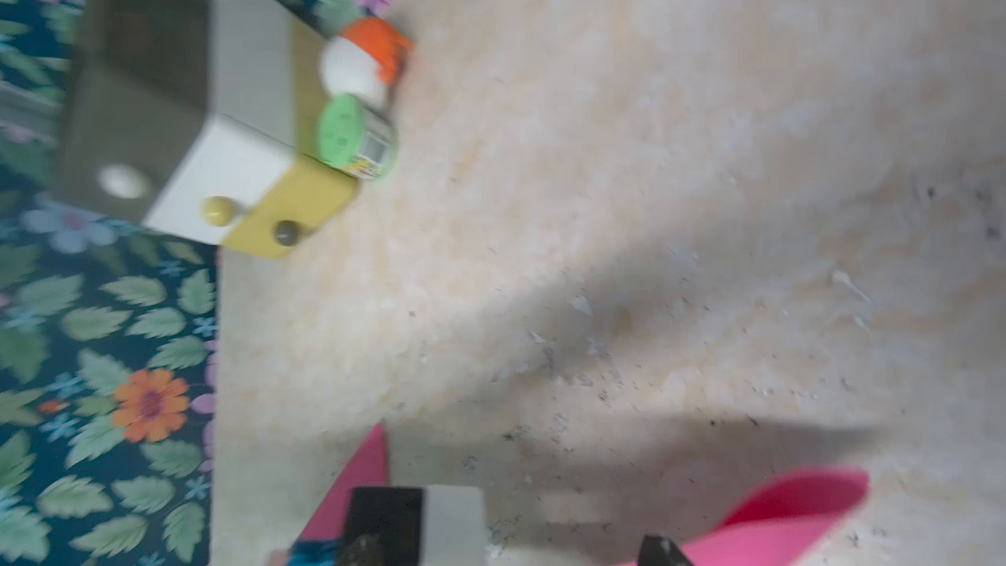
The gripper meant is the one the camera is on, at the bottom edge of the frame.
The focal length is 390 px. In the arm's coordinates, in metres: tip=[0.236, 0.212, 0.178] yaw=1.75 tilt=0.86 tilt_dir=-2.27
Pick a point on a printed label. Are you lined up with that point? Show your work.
Printed label: at (376, 156)
Going straight down, the gripper lands at: (677, 468)
Error right in the picture ≈ -0.273 m
Error up in the picture ≈ 0.272 m
Picture right, in the arm's axes = (cos(yaw), sin(yaw)) = (cos(1.75), sin(1.75)) = (-0.178, 0.984)
Picture up, in the arm's axes = (-sin(yaw), cos(yaw)) = (-0.984, -0.178)
Move = error right · picture right + error up · picture up = -0.273 · (-0.178, 0.984) + 0.272 · (-0.984, -0.178) = (-0.219, -0.317) m
Goal = tip + move = (0.236, 0.212) + (-0.219, -0.317) = (0.017, -0.105) m
Distance to move = √((-0.219)² + (-0.317)²) = 0.385 m
Lined up (within 0.02 m)? 0.385 ≥ 0.02, so no
